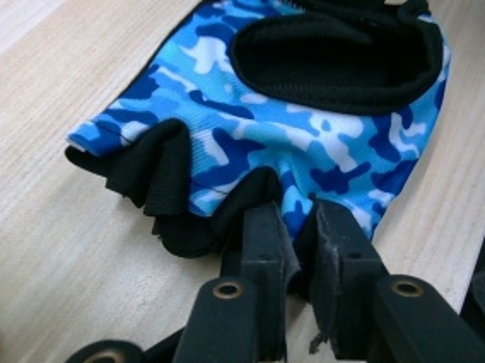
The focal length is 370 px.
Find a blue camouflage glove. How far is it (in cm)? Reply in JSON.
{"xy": [279, 106], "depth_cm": 8.8}
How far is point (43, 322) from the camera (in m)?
0.106
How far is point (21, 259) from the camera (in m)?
0.114
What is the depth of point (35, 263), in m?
0.113
